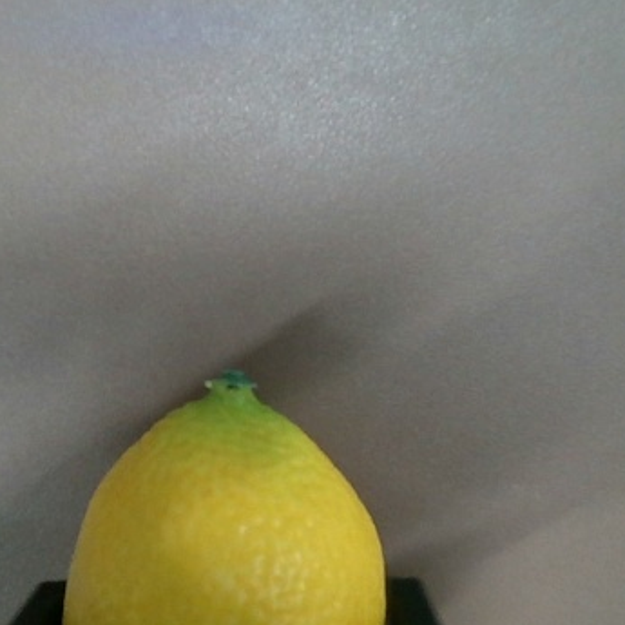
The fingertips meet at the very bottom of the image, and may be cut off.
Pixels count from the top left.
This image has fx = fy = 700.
[request] Looking at the wrist feed, should the fingers be moved up or down to point at the lemon located at (223, 589)?
1: up 2: down
[reply] 1
